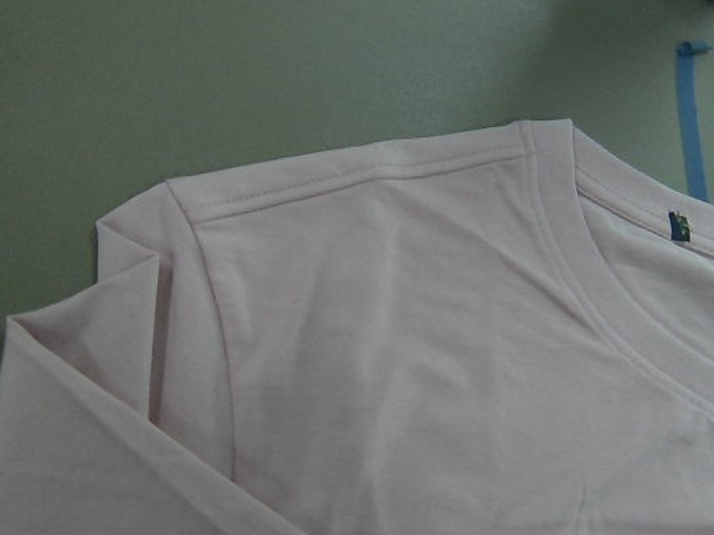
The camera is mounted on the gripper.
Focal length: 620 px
What's the camera's distance to the spot at (x=378, y=450)? Give it in millimetres. Answer: Approx. 181 millimeters.
So how far is the spot at (x=378, y=450) from the spot at (x=261, y=228)? Give it in millimetres. Answer: Approx. 77 millimeters.
what depth is the spot at (x=694, y=480) at
Give it in millimetres. Answer: Approx. 207 millimeters.
Judging by depth only, is the spot at (x=404, y=506) nearer to the viewer than the spot at (x=269, y=106)? Answer: Yes.
